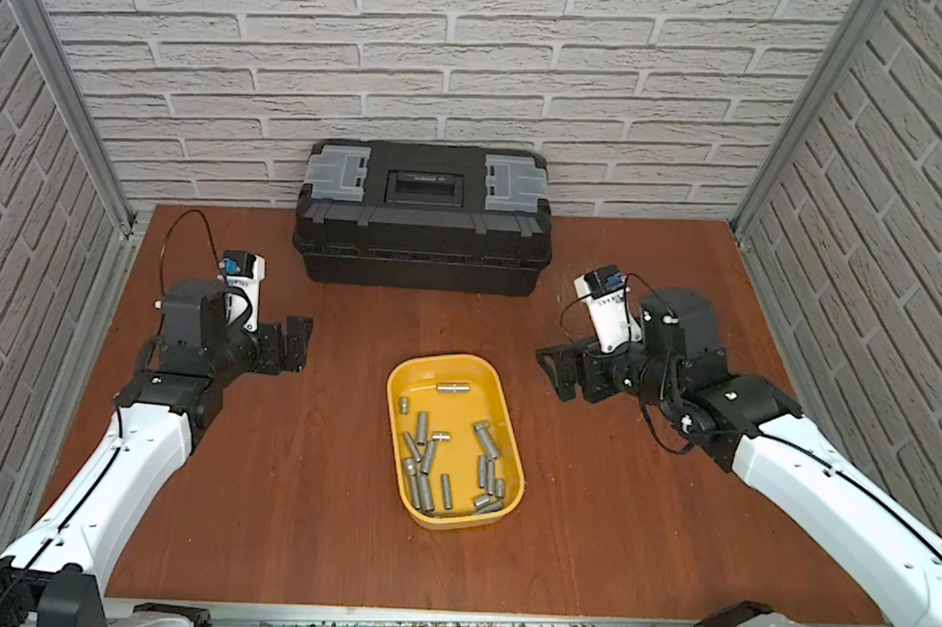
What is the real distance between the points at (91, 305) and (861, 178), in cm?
126.1
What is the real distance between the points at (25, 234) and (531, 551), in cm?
84.6
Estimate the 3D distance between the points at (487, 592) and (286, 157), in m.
0.772
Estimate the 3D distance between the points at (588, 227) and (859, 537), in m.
0.818
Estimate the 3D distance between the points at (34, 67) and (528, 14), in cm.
74.6
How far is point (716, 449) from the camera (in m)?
0.577
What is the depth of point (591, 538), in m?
0.867
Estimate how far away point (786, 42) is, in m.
0.990
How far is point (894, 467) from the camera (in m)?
0.889
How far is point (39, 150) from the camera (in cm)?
99.1
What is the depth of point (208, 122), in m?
1.112
